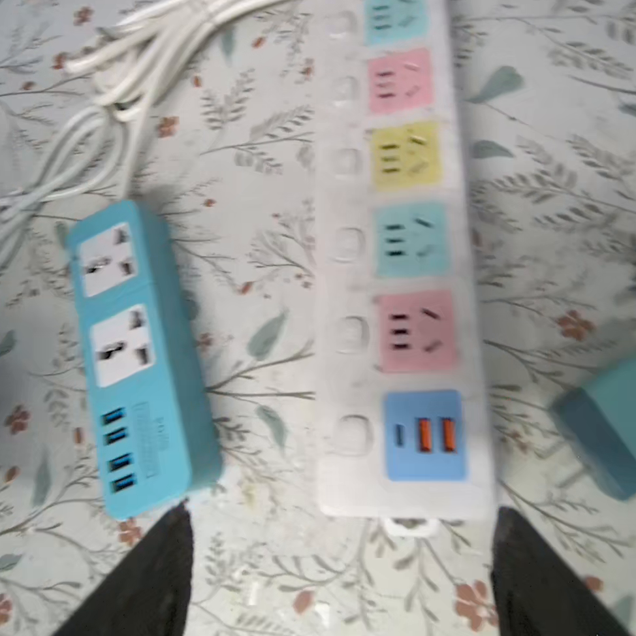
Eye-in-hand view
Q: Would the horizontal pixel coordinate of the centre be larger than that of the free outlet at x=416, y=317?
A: No.
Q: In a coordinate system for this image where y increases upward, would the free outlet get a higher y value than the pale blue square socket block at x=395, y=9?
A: No.
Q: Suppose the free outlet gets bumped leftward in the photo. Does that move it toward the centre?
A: Yes.
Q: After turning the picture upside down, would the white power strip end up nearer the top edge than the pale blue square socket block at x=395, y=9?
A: Yes.
